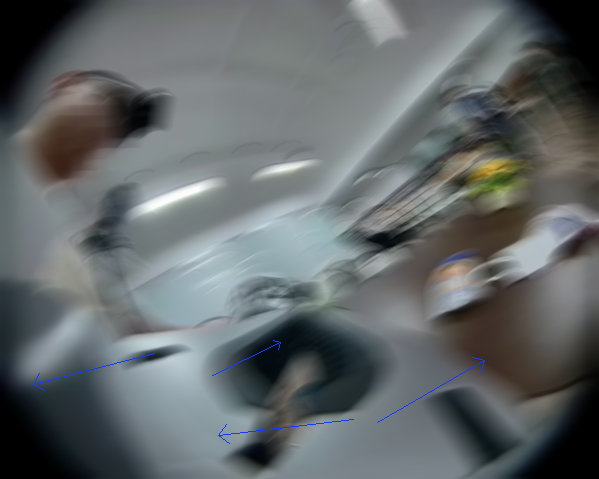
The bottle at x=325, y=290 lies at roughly 0.9 feet from the camera.
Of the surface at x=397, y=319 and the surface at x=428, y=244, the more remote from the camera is the surface at x=428, y=244.
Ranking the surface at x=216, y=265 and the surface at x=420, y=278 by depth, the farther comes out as the surface at x=216, y=265.
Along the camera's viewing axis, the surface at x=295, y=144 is 11.5 feet out.
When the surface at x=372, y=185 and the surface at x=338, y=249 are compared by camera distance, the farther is the surface at x=372, y=185.
